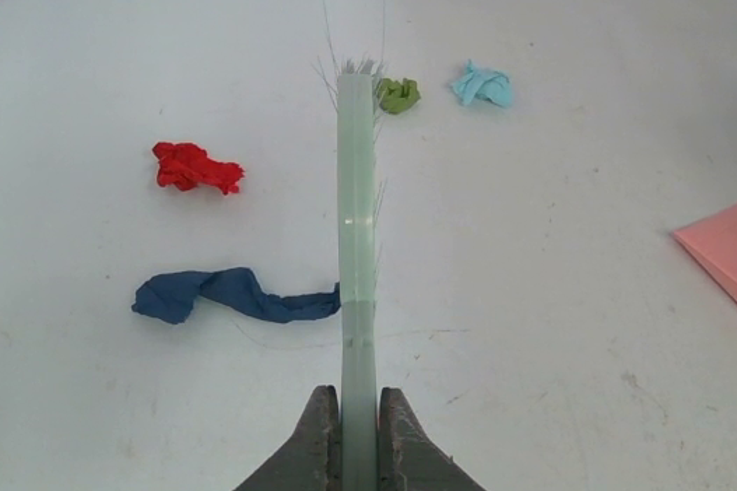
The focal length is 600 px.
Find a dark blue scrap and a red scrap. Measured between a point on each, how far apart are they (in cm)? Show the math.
Dark blue scrap: at (230, 286), depth ≈ 40.8 cm
Red scrap: at (188, 169), depth ≈ 44.9 cm
Offset across the image ≈ 9.9 cm
Depth offset = 44.9 - 40.8 = 4.1 cm
Straight-line distance = √(offset across the image² + depth offset²) = √(9.9² + 4.1²) = 10.7 cm
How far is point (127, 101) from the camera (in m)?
0.50
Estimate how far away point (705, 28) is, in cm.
59.3
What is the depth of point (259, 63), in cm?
53.1
